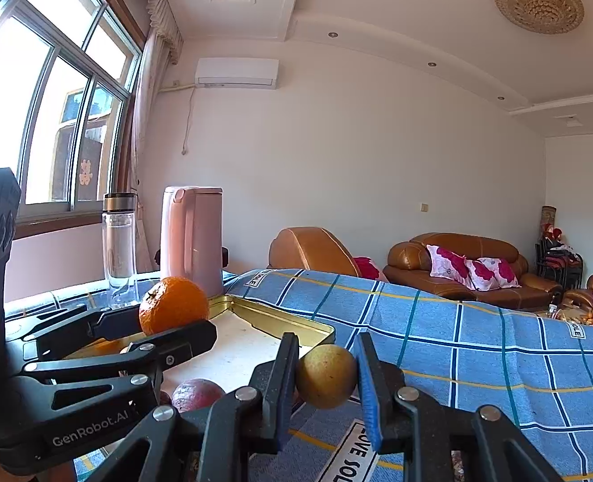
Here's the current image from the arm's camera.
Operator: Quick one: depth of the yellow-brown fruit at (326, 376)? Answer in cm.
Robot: Around 9.3 cm.
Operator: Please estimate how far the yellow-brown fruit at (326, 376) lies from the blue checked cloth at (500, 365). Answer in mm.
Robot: It comes to 344 mm.
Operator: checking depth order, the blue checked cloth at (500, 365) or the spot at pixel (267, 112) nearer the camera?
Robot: It looks like the blue checked cloth at (500, 365) is nearer.
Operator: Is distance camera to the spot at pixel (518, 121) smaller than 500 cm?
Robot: yep
